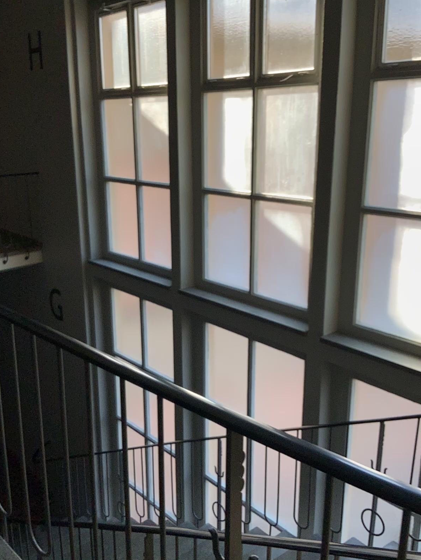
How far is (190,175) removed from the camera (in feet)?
16.2

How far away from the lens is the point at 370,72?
3582mm

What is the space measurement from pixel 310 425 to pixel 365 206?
1.75 metres

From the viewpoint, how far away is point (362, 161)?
3.74 meters

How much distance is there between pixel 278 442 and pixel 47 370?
0.82 m

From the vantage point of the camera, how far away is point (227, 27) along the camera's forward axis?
451 centimetres

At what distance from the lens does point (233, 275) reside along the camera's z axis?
16.4 feet

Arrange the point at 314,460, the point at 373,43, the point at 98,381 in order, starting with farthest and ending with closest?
the point at 373,43 > the point at 98,381 > the point at 314,460

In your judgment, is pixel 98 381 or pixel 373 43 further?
pixel 373 43

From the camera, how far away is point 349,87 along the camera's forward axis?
364 centimetres

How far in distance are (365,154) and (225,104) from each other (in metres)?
1.54

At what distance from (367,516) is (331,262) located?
166 centimetres

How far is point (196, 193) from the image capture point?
4.97 meters

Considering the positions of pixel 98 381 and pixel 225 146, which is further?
pixel 225 146

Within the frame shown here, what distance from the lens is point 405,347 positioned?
3711mm

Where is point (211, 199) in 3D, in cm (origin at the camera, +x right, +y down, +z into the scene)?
(1, -71, 501)

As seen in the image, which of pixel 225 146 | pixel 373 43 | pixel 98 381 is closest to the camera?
pixel 98 381

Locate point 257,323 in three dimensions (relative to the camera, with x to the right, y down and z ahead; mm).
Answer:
(380, 355, 4645)

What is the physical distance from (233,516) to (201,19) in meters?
4.36

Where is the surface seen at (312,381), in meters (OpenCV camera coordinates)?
(0.76, 0.76, 4.22)

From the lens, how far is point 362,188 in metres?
3.79

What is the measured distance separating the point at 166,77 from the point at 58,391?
3.92 metres
